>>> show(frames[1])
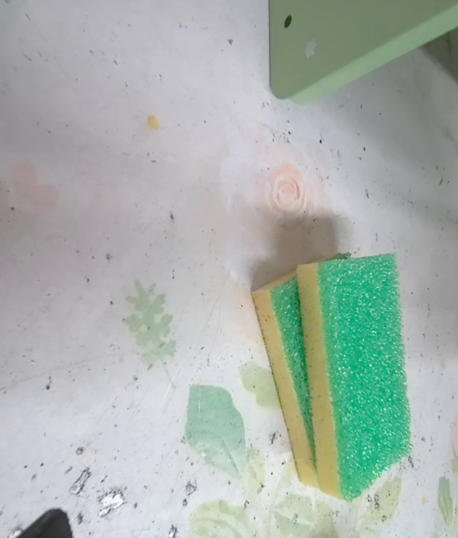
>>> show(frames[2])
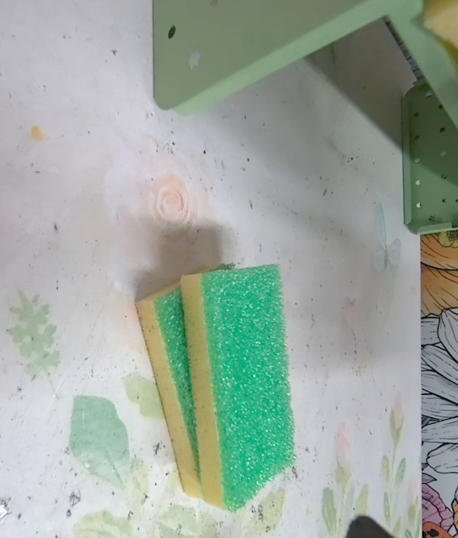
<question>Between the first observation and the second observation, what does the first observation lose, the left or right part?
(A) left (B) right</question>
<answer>B</answer>
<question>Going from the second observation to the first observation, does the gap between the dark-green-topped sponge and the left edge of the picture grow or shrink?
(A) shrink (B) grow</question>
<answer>B</answer>
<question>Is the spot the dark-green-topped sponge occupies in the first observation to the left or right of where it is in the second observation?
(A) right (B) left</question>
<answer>A</answer>
